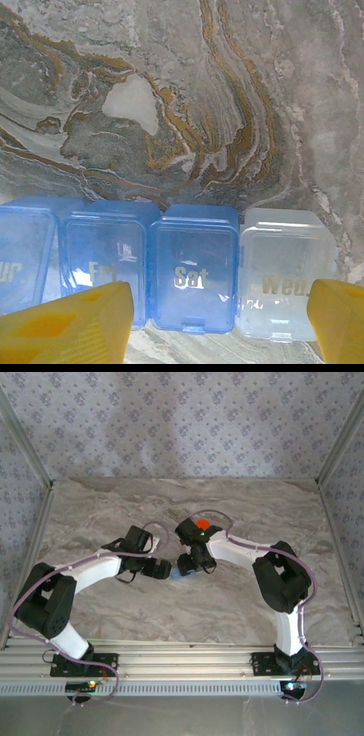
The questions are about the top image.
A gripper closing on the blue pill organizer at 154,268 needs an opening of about 28 mm.
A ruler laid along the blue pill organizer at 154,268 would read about 42 mm.
